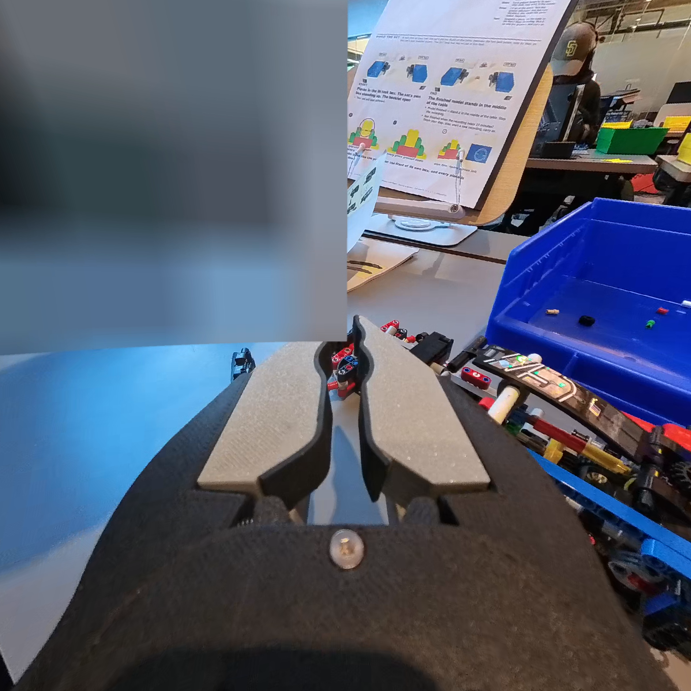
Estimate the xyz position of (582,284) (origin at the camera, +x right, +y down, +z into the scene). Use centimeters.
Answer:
(32.4, -8.2, 40.3)

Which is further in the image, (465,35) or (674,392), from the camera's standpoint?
(465,35)

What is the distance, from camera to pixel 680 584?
0.108 metres

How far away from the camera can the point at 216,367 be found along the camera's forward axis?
273mm

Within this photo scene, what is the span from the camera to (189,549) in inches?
1.94

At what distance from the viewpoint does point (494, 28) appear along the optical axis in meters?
0.439

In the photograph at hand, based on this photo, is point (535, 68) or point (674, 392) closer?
point (674, 392)

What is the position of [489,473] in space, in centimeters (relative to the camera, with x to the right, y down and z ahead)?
(3.3, 2.9, 6.6)

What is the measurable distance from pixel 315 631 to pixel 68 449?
252 millimetres

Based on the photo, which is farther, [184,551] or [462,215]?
[462,215]

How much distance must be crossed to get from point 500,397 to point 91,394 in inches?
12.18

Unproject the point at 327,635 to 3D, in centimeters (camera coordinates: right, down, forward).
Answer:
(-0.2, 4.0, 4.1)

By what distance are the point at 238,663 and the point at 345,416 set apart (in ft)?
0.625

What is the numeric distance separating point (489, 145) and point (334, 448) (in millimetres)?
494

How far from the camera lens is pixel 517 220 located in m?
2.229

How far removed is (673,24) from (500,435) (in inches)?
274.11

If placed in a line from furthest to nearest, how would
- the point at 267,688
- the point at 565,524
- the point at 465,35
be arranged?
the point at 465,35, the point at 565,524, the point at 267,688

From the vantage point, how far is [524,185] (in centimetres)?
147.1

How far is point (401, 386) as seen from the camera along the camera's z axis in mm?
91

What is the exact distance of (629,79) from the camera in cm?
396.9

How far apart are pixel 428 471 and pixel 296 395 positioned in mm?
41

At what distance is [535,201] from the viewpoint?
5.756 ft

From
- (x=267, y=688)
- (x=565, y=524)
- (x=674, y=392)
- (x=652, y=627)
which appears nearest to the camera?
(x=267, y=688)
